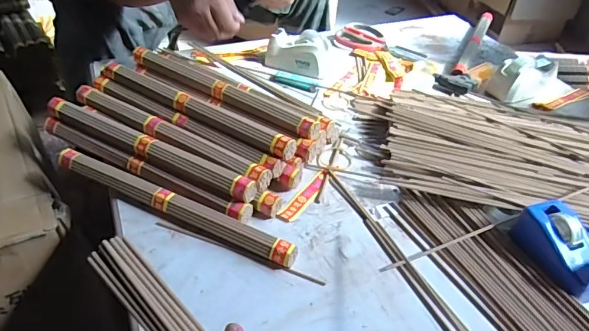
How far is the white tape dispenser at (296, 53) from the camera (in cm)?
76.0
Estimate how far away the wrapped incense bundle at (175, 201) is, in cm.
49.7
